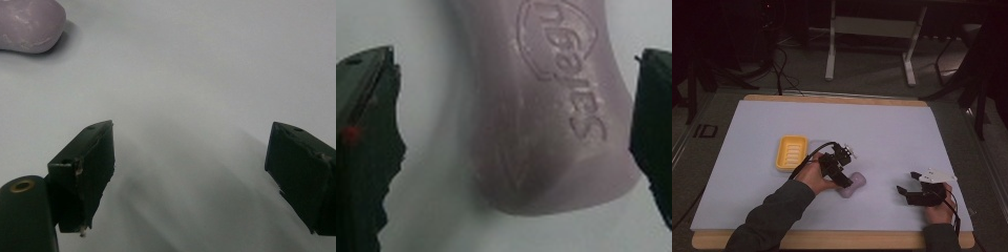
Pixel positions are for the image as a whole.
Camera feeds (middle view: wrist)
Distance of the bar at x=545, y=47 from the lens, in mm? 133
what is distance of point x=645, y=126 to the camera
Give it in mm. 99
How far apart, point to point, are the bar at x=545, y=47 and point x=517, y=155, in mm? 30
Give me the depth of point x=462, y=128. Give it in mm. 160
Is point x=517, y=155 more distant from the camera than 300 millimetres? no
